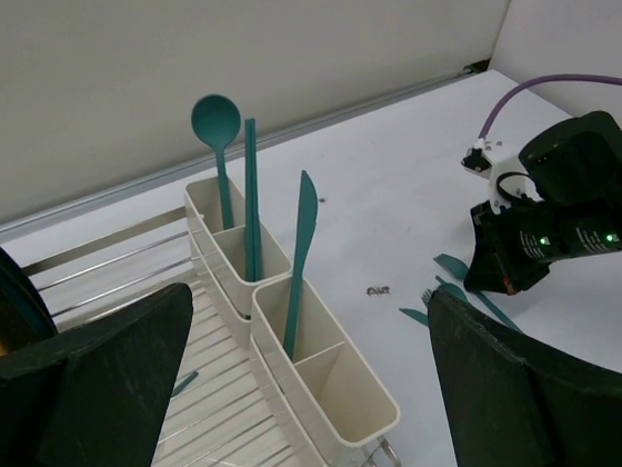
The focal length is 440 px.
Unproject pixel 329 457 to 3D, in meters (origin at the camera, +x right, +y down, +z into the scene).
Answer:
(0.011, 0.139, 0.265)

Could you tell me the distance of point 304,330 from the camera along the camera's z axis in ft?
1.096

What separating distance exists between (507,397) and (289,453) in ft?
1.156

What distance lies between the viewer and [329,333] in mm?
307

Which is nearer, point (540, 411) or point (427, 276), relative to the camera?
point (540, 411)

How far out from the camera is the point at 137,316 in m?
0.112

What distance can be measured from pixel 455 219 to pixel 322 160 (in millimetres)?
223

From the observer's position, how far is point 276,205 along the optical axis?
2.042 feet

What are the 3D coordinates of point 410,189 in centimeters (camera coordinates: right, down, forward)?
(14.9, -6.5, 65.0)

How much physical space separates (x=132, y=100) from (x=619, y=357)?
0.679 m

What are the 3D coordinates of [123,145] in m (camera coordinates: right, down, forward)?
(-0.265, -0.125, 0.630)

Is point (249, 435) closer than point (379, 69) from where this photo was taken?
Yes

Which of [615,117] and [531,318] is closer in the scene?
[531,318]

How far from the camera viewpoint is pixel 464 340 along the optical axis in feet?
0.361

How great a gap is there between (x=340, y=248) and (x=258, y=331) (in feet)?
0.905

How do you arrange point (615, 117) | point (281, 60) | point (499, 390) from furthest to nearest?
point (615, 117) > point (281, 60) > point (499, 390)

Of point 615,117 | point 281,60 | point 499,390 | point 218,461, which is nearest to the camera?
point 499,390

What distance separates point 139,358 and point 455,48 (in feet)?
2.975

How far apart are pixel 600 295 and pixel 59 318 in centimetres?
64.5

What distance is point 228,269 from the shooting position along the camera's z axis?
32.6cm

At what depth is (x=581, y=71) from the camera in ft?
2.521

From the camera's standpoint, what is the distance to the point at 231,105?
0.374 meters

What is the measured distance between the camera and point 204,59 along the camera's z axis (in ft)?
1.998
